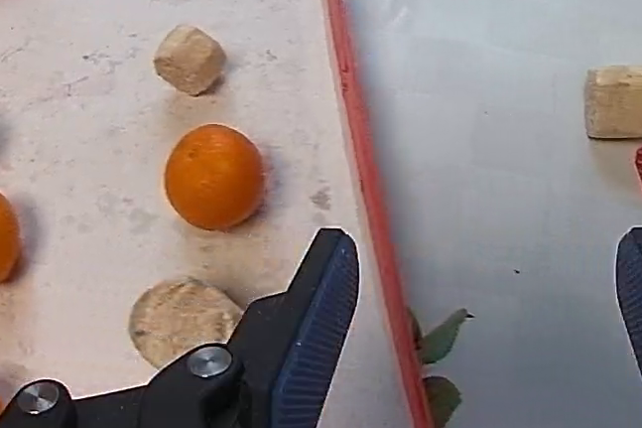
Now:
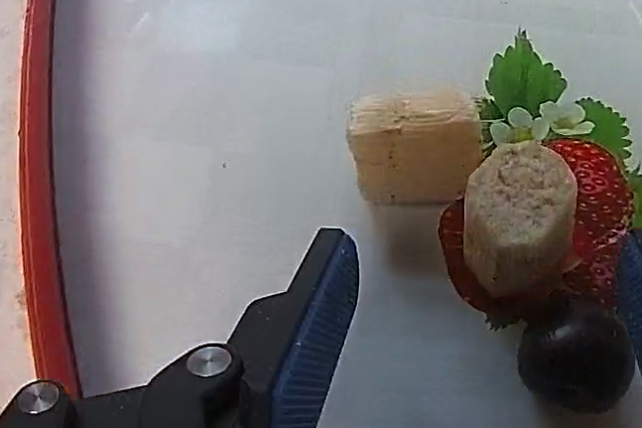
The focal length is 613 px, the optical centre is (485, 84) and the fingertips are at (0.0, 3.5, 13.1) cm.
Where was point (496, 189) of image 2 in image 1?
out of view
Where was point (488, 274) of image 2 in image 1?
out of view
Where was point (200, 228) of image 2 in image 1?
[472, 154]
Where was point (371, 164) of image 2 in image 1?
[606, 106]
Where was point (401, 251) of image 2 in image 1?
[609, 173]
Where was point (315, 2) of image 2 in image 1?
[536, 11]
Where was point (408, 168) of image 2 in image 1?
[630, 109]
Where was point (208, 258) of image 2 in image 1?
[483, 174]
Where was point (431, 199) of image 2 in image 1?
[636, 134]
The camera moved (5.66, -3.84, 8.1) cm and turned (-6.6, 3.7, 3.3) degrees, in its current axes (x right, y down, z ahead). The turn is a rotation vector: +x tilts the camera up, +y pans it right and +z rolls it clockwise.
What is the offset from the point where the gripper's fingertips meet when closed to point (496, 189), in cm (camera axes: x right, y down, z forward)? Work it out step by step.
In image 1: out of view, so can't triangulate
Estimated depth ≈ 13.2 cm
Right of the camera = (x - centre x) * depth / focal length = (496 - 485) * 13.2 / 613 = 0.2 cm
Down from the camera = (y - centre y) * depth / focal length = (189 - 84) * 13.2 / 613 = 2.3 cm
From the fingertips = (right, down, depth) - fingertips = (0.2, 2.3, 13.2) - (0.0, 3.5, 13.1) = (0.2, -1.2, 0.1) cm
Between the fingers? maybe
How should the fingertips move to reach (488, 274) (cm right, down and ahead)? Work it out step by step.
In image 1: out of view, so can't triangulate
Estimated depth ≈ 14.0 cm
Right of the camera ≈ 0.1 cm
Down from the camera ≈ 4.5 cm
From the fingertips = (right, down, depth) - fingertips = (0.1, 4.5, 14.0) - (0.0, 3.5, 13.1) = (0.1, 1.0, 0.9) cm
Between the fingers? maybe
